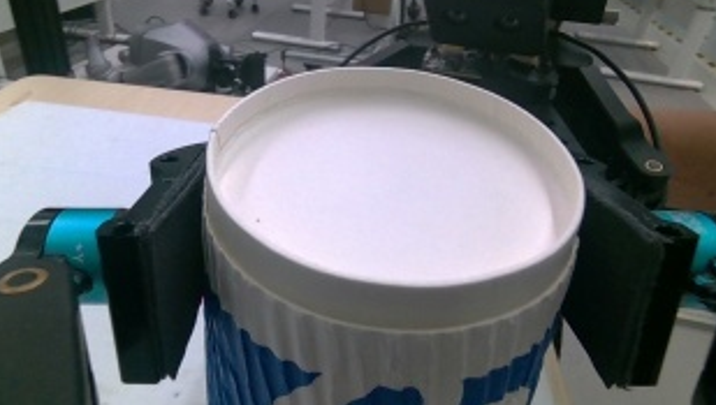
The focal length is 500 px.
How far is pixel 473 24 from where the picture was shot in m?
0.172

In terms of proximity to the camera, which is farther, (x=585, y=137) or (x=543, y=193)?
(x=585, y=137)

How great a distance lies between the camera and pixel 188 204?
3.36 inches

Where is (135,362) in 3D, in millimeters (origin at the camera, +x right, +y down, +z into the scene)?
(-35, 25, 79)

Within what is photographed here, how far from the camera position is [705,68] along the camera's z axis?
114.50 inches

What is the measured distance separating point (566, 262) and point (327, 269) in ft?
0.116

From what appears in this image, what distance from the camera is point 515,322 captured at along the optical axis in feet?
0.228

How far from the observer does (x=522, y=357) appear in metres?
0.074

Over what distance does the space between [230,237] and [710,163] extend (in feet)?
0.942

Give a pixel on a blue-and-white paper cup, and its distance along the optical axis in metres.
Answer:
(390, 357), 0.066 metres

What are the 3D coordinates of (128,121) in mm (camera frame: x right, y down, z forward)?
(-238, -84, 501)

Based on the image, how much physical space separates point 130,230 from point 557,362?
29.1 cm

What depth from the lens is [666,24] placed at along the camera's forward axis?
10.558 feet

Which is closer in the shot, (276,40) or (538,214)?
(538,214)

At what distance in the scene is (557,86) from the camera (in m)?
0.188

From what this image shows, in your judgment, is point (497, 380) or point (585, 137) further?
point (585, 137)

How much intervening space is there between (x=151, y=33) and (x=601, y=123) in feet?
6.542

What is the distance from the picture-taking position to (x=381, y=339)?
65 millimetres
